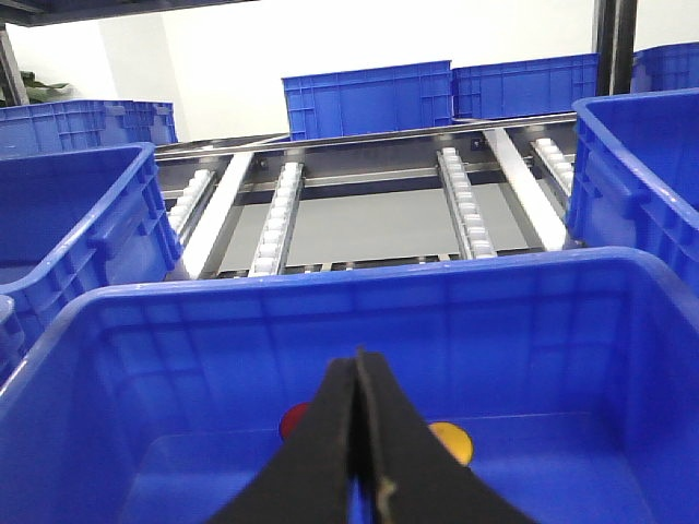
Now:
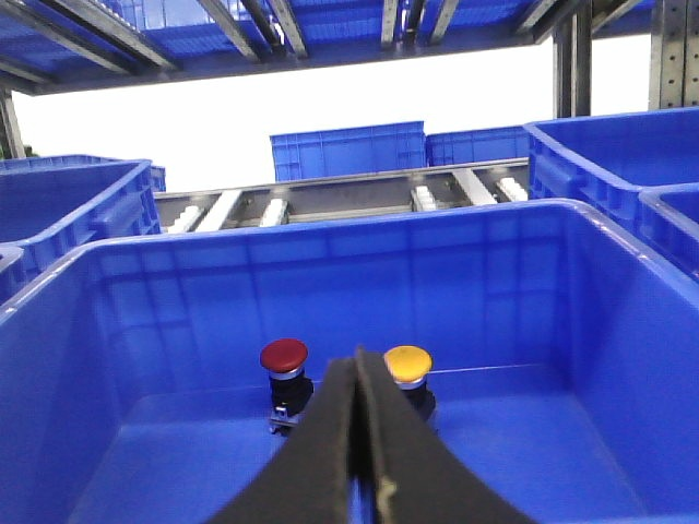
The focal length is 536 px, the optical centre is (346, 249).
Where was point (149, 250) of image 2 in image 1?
[152, 302]
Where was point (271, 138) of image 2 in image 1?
[283, 80]
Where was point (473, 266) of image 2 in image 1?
[519, 320]
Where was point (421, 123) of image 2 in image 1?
[447, 63]
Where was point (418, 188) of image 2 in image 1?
[445, 149]
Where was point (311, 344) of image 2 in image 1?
hidden
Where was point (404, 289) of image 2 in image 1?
[439, 341]
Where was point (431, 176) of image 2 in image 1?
[459, 135]
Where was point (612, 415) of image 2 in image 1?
[671, 506]
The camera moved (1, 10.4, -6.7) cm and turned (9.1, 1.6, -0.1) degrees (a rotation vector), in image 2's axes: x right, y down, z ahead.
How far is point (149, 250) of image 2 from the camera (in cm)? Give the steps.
In image 1: (152, 302)
Lens distortion: small
With the camera's turn undone = (152, 302) rotated by (-9.1, -1.6, 0.1) degrees = (129, 391)
Parallax in y = 391 − 250 = 141 px
Pixels from centre = 391 − 249 = 142 px
Depth = (focal length × move down − pixels from centre × move ahead) ÷ parallax = (536 × 10.4 − 142 × (-6.7)) ÷ 141 = (5574.4 − (-951.4)) ÷ 141 = 6525.8 ÷ 141 = 46.3 cm
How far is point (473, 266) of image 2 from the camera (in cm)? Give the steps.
In image 1: (519, 320)
Lens distortion: small
With the camera's turn undone = (519, 320) rotated by (-9.1, -1.6, 0.1) degrees = (508, 409)
Parallax in y = 409 − 266 = 143 px
Pixels from centre = 409 − 249 = 160 px
Depth = (focal length × move down − pixels from centre × move ahead) ÷ parallax = (536 × 10.4 − 160 × (-6.7)) ÷ 143 = (5574.4 − (-1072)) ÷ 143 = 6646.4 ÷ 143 = 46.5 cm
